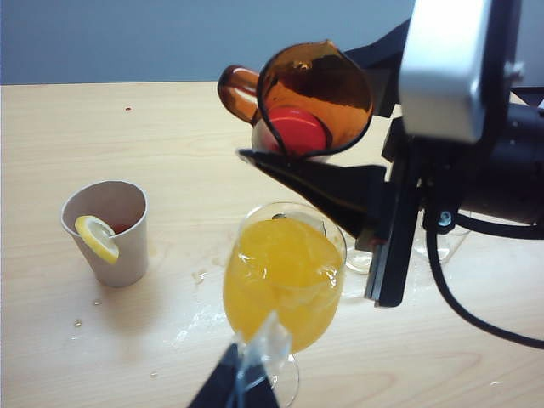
Operator: What's the range from the camera to the amber translucent measuring cup at 314,97? (Unit: meters)
Robot: approximately 0.210 meters
Operator: Compute the depth of the surface at 312,374 in camera coordinates. (Unit: meters)
Robot: approximately 0.370 meters
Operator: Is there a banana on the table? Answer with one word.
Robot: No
Operator: For this image, determine the depth of the surface at 436,17. (Unit: meters)
Robot: approximately 0.116 meters
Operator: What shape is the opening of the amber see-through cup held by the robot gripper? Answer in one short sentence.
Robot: The opening of the amber cup is round.
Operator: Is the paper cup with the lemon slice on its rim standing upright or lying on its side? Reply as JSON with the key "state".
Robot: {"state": "upright"}
